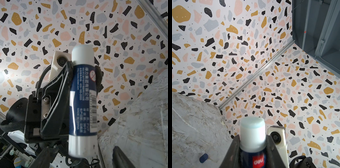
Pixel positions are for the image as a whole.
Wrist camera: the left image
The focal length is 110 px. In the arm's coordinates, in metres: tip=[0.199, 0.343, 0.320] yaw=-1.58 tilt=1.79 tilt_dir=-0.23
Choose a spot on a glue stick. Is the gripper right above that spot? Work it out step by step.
Glue stick: pixel (84, 98)
Where the gripper would land: (80, 152)
Offset right in the image ≈ 0.034 m
Offset up in the image ≈ 0.003 m
Image right, in the arm's axes = (cos(yaw), sin(yaw)) = (cos(-1.58), sin(-1.58)) = (-0.009, -1.000)
Image up, in the arm's axes = (-sin(yaw), cos(yaw)) = (1.000, -0.009)
Move = offset right × image right + offset up × image up = 0.034 × (-0.009, -1.000) + 0.003 × (1.000, -0.009) = (0.003, -0.034) m
New position = tip + move = (0.199, 0.343) + (0.003, -0.034) = (0.202, 0.309) m
Length of the move = √(0.003² + (-0.034)²) = 0.034 m
Lined up (within 0.02 m)? 0.034 ≥ 0.02, so no
